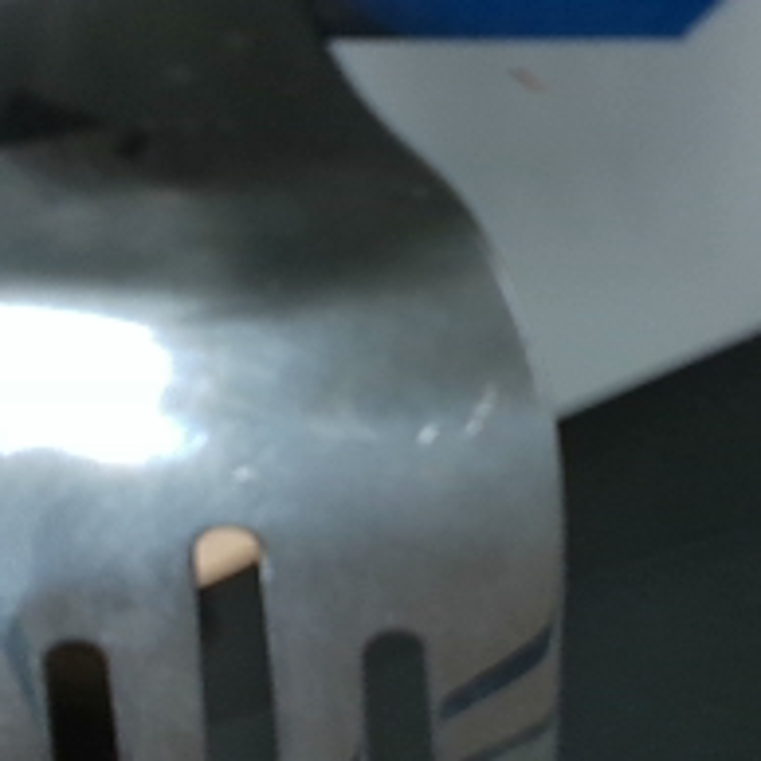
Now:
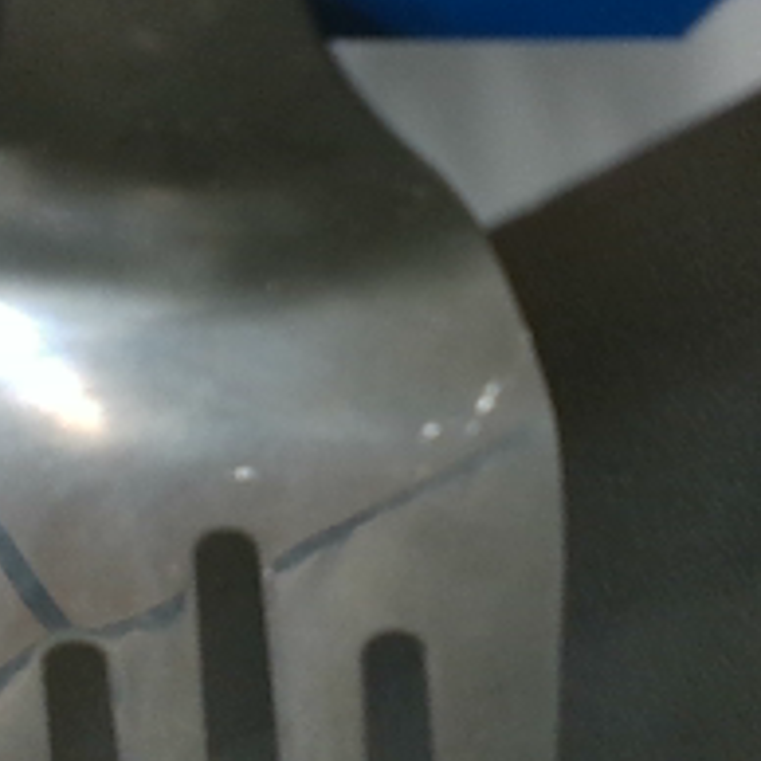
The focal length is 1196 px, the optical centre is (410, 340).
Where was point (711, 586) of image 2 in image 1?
out of view
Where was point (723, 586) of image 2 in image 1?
out of view
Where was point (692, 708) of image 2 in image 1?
out of view
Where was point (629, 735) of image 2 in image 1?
out of view
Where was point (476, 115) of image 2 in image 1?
out of view
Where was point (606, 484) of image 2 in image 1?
out of view
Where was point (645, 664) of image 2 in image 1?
out of view
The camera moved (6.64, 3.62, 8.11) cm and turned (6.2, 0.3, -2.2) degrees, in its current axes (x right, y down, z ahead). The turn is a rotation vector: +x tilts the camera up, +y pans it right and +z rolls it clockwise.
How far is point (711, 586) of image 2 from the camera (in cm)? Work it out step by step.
Match in image 1: out of view, so can't triangulate
Depth ≈ 28.5 cm
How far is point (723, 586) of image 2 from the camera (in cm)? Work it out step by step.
Match in image 1: out of view, so can't triangulate
Depth ≈ 28.3 cm
